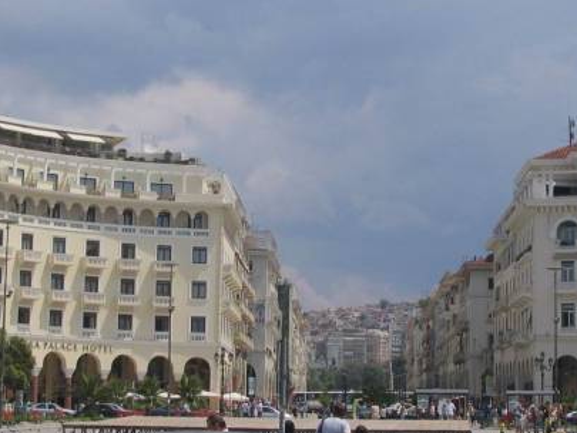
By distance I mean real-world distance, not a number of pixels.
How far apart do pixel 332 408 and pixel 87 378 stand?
59344 mm

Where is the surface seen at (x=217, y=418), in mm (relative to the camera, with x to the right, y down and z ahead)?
(-1126, 3185, 19048)

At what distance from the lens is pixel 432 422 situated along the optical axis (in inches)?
1017

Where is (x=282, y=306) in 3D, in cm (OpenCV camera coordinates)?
(-11, 177, 2352)

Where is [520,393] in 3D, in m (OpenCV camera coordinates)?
(14.94, 11.40, 77.49)

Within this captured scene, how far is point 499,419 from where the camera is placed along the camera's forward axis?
75.6 metres

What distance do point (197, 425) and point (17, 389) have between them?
1948 inches

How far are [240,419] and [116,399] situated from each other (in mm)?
45613

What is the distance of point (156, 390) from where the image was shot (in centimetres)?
7653

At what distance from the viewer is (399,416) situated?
68.9 meters

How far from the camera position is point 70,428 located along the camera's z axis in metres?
26.6

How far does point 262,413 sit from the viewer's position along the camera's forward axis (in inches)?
2958

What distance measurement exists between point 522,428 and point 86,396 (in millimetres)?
28966

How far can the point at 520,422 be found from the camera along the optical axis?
61.8m

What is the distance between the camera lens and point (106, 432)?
92.8ft

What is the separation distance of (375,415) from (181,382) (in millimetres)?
24434

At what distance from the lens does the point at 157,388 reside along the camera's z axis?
78.5m
